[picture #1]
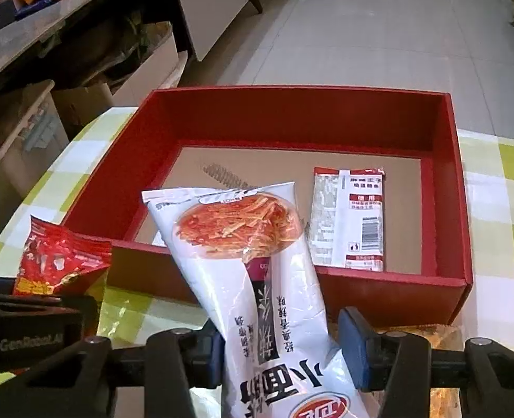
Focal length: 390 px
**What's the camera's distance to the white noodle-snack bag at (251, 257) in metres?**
0.130m

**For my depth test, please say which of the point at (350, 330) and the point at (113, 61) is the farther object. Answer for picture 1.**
the point at (113, 61)

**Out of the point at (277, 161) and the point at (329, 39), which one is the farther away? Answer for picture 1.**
the point at (329, 39)

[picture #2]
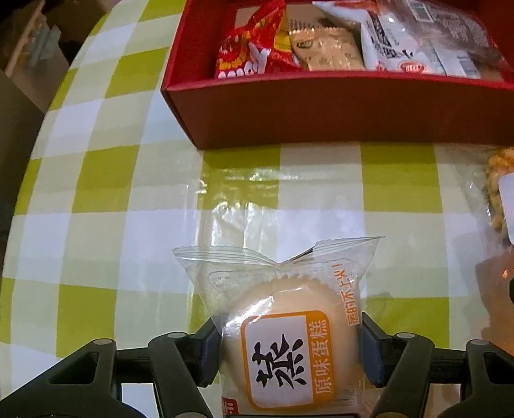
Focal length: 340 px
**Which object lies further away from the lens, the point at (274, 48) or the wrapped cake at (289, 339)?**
the point at (274, 48)

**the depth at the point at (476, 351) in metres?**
0.075m

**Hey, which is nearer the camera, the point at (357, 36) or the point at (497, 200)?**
the point at (497, 200)

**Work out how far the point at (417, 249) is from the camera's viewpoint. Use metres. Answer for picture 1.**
0.281m

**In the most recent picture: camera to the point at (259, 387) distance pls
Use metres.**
0.107m

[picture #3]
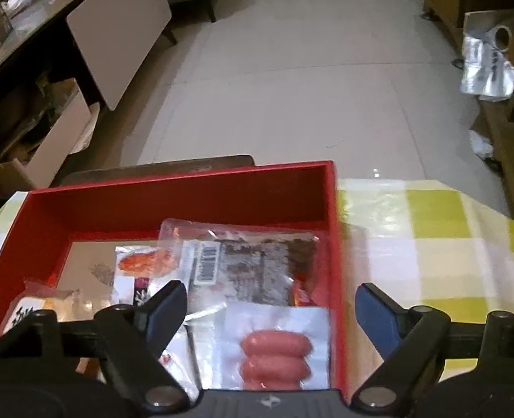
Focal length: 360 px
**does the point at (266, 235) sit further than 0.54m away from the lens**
no

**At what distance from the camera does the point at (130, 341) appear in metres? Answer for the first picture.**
0.279m

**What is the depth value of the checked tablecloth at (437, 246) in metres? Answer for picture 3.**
0.270m

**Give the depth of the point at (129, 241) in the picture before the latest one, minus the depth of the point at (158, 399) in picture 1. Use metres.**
0.165m

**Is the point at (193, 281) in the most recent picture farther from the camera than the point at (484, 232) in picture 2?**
yes

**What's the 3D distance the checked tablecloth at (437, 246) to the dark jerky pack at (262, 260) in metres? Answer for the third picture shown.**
0.144m

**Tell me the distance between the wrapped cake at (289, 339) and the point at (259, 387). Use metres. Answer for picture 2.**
0.021m

